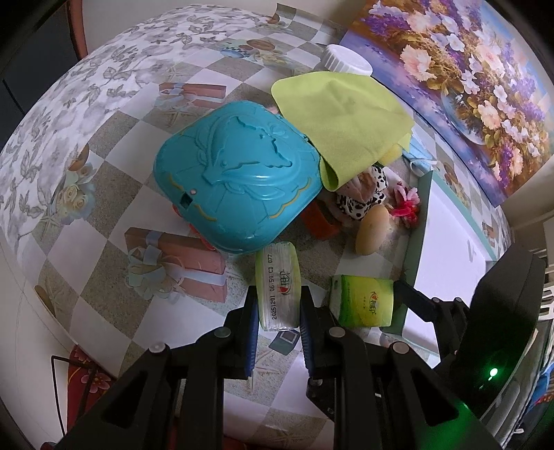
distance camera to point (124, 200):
158 millimetres.
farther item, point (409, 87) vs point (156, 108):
Point (409, 87).
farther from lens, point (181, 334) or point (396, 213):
Point (396, 213).
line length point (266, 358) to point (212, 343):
110 millimetres.
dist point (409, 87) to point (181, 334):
538 millimetres.
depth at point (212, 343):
70 millimetres.
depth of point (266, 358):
159 millimetres.
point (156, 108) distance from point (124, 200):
119 millimetres.
